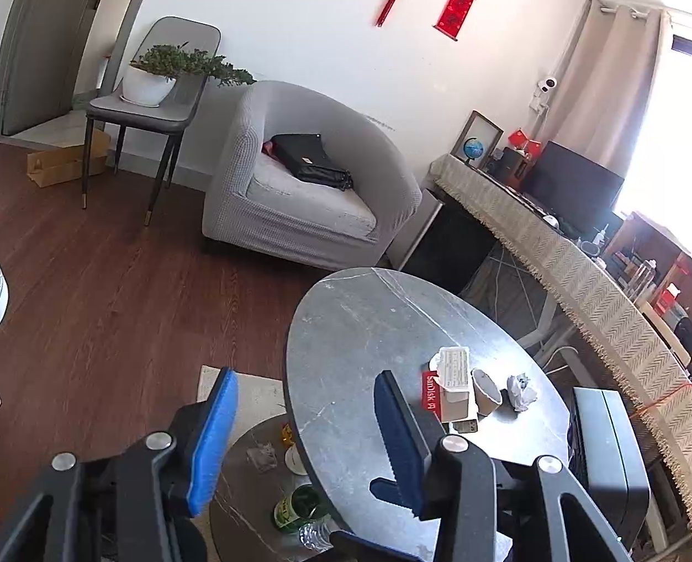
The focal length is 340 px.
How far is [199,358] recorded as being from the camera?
0.84m

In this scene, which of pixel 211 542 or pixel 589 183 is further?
pixel 589 183

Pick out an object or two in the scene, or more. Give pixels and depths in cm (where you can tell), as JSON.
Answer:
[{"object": "green glass bottle", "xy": [296, 510]}, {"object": "oval grey table", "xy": [365, 323], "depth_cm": 37.9}, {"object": "brown paper cup", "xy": [486, 395], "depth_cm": 33.9}, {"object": "grey armchair", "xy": [310, 190], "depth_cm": 115.5}, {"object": "black bag", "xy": [310, 160], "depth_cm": 127.3}]

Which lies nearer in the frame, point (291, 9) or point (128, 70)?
point (128, 70)

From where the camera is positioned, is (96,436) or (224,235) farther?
(224,235)

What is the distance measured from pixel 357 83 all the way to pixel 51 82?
2048 millimetres

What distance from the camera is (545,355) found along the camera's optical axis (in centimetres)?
122.9

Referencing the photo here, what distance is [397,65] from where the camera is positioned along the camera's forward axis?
4.674 feet

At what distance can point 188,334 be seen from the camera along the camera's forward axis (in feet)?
2.88

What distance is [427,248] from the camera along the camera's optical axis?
176.4cm

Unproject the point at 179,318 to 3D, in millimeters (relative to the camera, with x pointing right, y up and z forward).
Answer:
(-487, -109, 906)

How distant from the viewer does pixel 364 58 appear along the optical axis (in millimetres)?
1377

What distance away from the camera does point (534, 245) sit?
44.55 inches

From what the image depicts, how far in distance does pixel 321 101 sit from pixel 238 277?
886mm

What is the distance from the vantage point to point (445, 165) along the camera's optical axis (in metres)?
1.74

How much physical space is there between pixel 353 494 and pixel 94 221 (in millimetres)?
1326

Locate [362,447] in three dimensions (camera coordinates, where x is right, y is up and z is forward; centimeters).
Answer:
(1.5, -12.9, 24.0)

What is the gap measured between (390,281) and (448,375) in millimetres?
215
